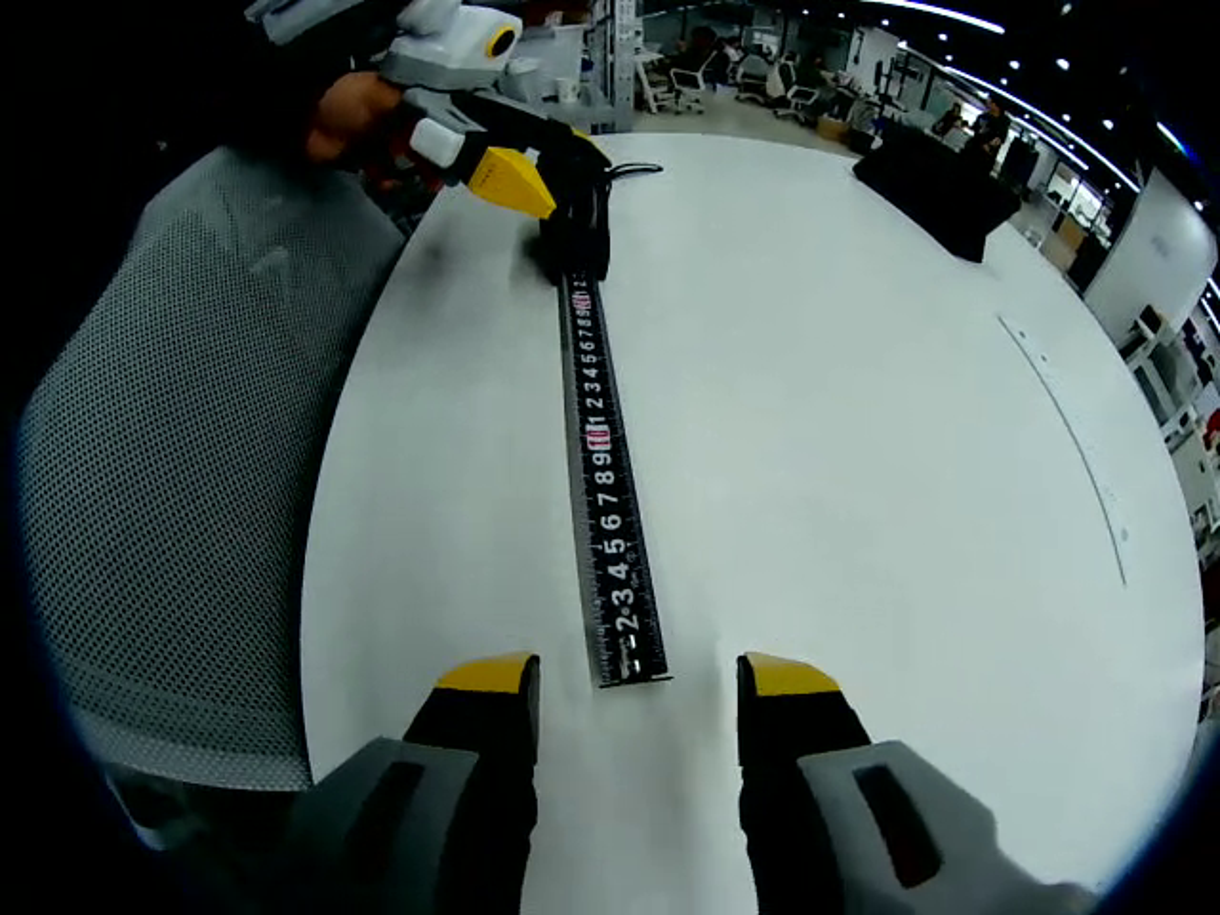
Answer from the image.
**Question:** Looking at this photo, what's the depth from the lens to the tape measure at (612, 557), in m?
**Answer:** 0.148 meters

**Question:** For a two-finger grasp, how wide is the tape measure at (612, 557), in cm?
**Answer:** 2.7 centimeters

